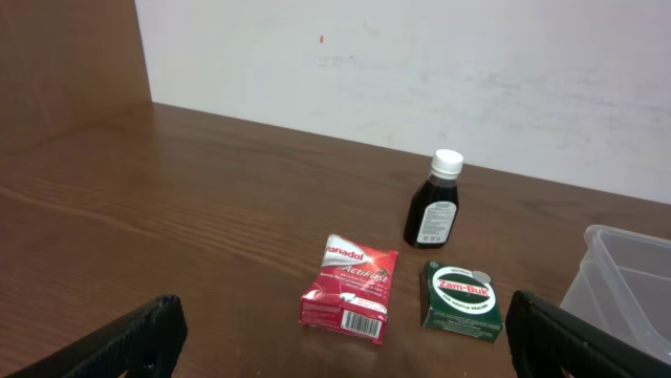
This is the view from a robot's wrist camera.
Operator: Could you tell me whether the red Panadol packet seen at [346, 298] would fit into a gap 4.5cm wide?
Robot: no
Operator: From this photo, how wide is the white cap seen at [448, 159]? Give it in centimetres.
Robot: 2.8cm
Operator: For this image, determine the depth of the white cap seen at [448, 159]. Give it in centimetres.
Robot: 33.6cm
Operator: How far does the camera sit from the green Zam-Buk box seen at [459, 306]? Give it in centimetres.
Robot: 28.6cm
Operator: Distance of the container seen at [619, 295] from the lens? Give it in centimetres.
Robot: 21.5cm
